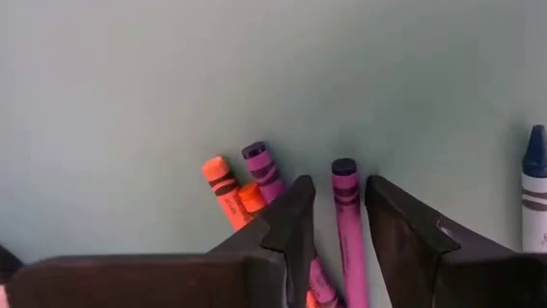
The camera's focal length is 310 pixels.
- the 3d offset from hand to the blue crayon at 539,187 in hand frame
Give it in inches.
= 2.2 right, 0.5 up, 0.7 back
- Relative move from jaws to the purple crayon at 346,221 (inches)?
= 0.0 right, 0.1 down, 0.5 back
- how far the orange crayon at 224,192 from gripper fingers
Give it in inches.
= 1.5
